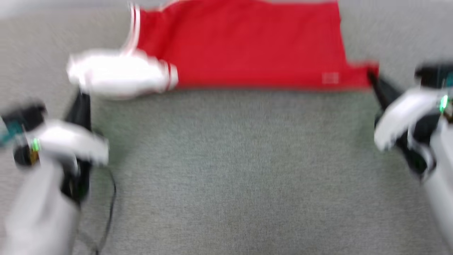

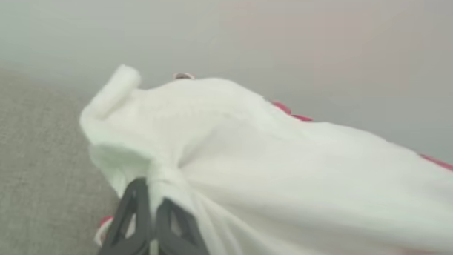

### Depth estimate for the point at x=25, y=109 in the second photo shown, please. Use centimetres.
26.2

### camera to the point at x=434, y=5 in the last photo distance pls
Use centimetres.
45.8

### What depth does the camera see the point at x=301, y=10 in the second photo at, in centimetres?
44.7

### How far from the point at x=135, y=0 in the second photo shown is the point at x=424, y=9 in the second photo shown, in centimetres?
32.9

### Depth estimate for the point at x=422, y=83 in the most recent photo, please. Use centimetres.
51.2

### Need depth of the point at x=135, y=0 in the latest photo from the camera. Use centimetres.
42.5

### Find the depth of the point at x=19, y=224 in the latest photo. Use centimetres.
17.7

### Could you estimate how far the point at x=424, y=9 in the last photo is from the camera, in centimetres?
46.0

